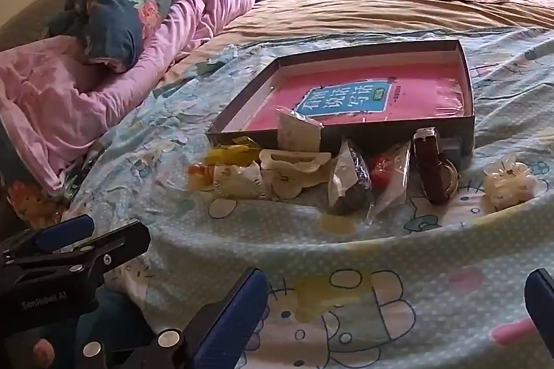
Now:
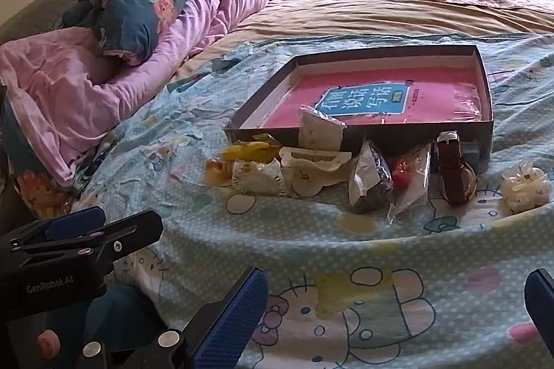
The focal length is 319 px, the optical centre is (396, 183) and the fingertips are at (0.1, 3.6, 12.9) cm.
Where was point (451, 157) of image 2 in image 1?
[428, 154]
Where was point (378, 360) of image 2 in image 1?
[358, 365]
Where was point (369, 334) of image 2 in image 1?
[349, 338]
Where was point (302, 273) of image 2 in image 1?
[281, 277]
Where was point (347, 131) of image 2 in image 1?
[325, 132]
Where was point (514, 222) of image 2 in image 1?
[496, 219]
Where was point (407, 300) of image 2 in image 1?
[387, 302]
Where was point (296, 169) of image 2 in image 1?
[276, 171]
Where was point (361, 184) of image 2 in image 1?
[340, 184]
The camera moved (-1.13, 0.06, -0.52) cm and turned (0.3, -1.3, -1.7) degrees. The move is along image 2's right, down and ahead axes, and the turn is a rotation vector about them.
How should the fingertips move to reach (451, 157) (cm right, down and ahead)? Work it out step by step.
In image 1: (428, 154)
Lens distortion: small
Corrected for the turn = (428, 154) rotated by (-0.3, 1.3, 1.7) degrees = (436, 157)
Parallax in x = 436 - 451 = -15 px
Pixels from centre = 436 - 396 = 40 px
Depth = (focal length · move right - pixels from centre · move ahead) / parallax = (319 · (-1.13) - 40 · (-0.52)) / (-15) = (-360.47 - (-20.8)) / (-15) = -339.67 / (-15) = 22.6 cm
Right of the camera = (x - centre x) · depth / focal length = (451 - 396) · 22.6 / 319 = 3.9 cm
Down from the camera = (y - centre y) · depth / focal length = (157 - 183) · 22.6 / 319 = -1.8 cm
Offset = (right, down, depth) - fingertips = (3.9, -1.8, 22.6) - (0.1, 3.6, 12.9) = (3.8, -5.4, 9.7) cm
Would closing now pinch that exact spot? no
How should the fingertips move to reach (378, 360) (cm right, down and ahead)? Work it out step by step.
In image 1: (358, 365)
Lens distortion: too large to triangulate
Depth by eye ≈ 18.0 cm
Right of the camera ≈ -1.1 cm
Down from the camera ≈ 11.3 cm
Offset = (right, down, depth) - fingertips = (-1.1, 11.3, 18.0) - (0.1, 3.6, 12.9) = (-1.2, 7.7, 5.1) cm
Would closing now pinch that exact spot? no
